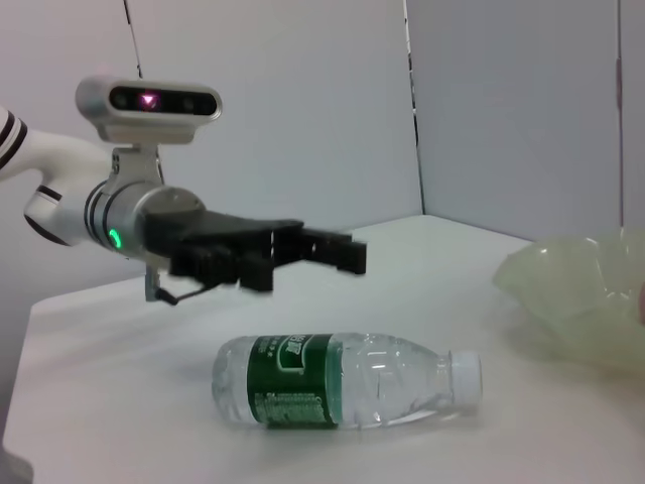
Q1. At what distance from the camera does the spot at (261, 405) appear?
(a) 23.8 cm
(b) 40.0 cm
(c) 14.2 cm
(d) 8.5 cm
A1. b

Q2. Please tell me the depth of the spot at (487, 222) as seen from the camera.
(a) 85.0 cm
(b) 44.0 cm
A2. a

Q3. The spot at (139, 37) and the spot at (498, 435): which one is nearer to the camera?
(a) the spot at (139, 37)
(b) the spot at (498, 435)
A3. b

